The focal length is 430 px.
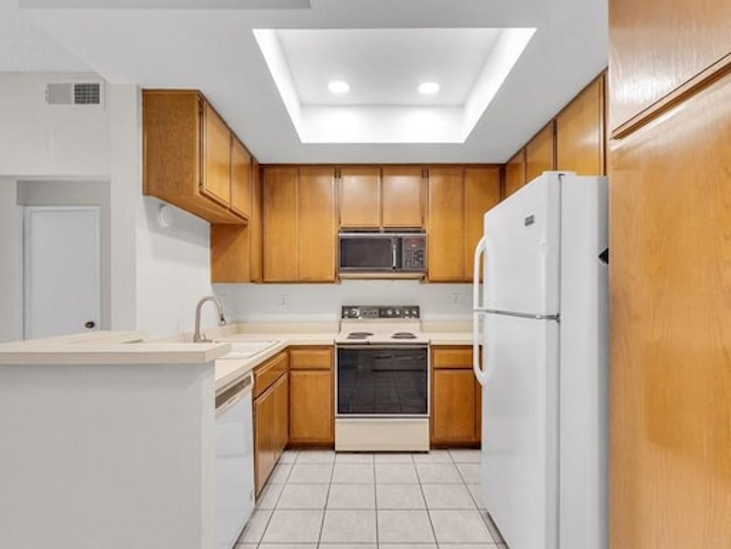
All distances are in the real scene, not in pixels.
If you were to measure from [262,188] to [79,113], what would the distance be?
55.1 inches

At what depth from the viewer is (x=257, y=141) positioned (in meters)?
3.12

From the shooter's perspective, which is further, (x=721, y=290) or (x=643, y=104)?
(x=643, y=104)

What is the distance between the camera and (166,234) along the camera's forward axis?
2.67 meters

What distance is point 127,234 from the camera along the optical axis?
2263mm

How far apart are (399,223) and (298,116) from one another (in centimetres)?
119

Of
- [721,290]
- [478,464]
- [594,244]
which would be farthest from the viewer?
[478,464]

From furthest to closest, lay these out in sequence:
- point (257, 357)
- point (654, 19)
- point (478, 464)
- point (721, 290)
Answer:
point (478, 464) > point (257, 357) > point (654, 19) > point (721, 290)

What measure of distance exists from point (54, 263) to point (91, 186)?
30.5 inches

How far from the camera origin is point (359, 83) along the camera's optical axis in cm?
286

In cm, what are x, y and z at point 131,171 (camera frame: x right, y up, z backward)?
(-123, 54, -227)

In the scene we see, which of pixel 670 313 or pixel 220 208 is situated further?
pixel 220 208

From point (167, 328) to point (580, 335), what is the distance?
89.9 inches

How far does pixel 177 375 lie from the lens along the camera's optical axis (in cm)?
145

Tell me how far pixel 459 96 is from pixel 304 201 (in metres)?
1.50

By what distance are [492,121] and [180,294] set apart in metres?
2.33

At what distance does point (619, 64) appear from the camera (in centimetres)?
146

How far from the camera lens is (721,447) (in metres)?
1.00

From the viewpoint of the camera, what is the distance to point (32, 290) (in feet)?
12.7

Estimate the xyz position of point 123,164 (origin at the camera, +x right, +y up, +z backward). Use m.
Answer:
(-1.28, 0.58, -2.27)

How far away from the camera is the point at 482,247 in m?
2.33

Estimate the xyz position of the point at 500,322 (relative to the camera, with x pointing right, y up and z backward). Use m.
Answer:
(0.65, -0.23, -2.04)
